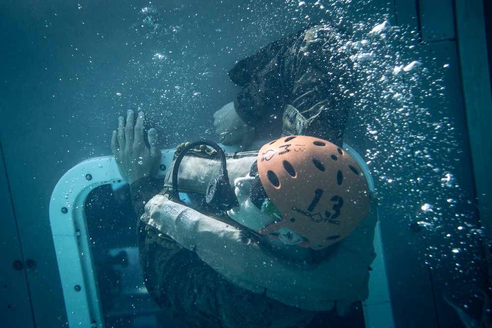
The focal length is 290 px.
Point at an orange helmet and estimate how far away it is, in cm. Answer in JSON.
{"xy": [313, 189], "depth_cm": 58.2}
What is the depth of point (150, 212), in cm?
81.2
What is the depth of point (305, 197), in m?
0.583
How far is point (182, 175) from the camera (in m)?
0.819
